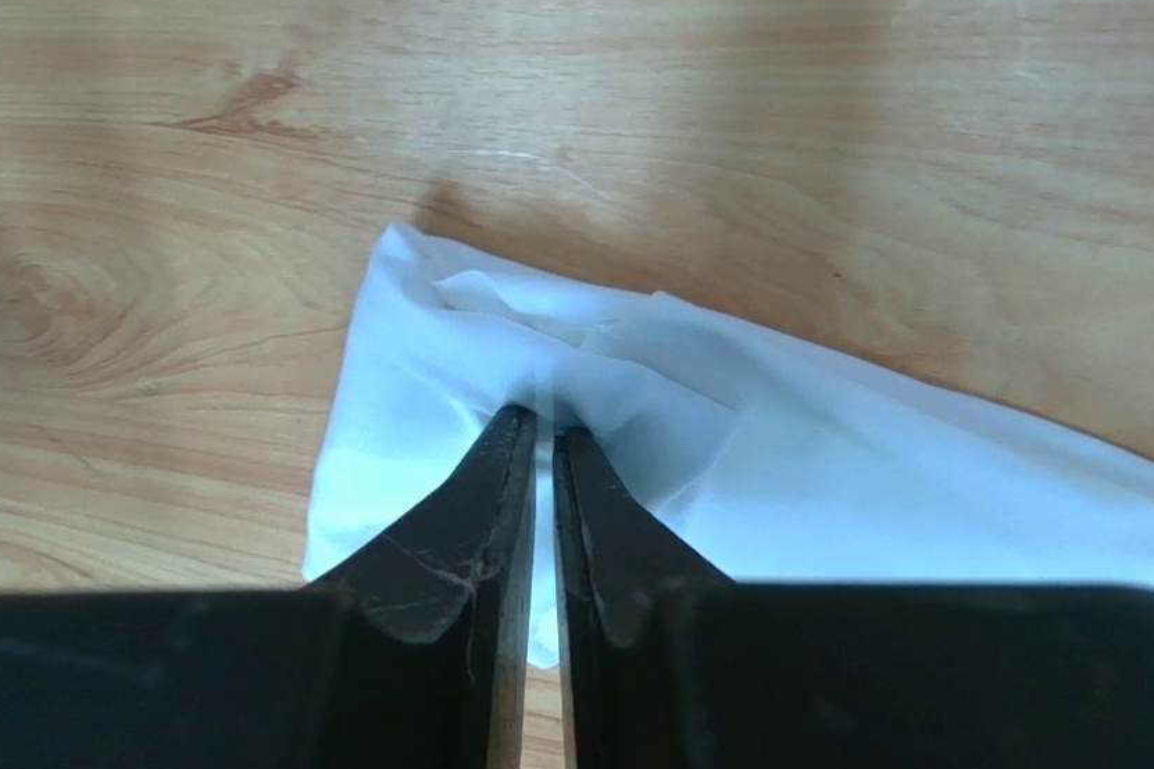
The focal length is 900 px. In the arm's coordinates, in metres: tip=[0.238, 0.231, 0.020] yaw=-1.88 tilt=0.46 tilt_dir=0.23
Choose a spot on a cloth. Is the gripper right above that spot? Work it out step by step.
Cloth: pixel (832, 472)
Where the gripper would land: (556, 417)
Error right in the picture: about 0.047 m
Error up in the picture: about -0.002 m
Picture right, in the arm's axes = (cos(yaw), sin(yaw)) = (cos(-1.88), sin(-1.88)) = (-0.304, -0.953)
Picture up, in the arm's axes = (-sin(yaw), cos(yaw)) = (0.953, -0.304)
Move = error right * picture right + error up * picture up = 0.047 * (-0.304, -0.953) + (-0.002) * (0.953, -0.304) = (-0.016, -0.044) m
New position = tip + move = (0.238, 0.231) + (-0.016, -0.044) = (0.222, 0.187) m
Distance to move = sqrt((-0.016)^2 + (-0.044)^2) = 0.047 m
Lined up (within 0.02 m)? 0.047 >= 0.02, so no
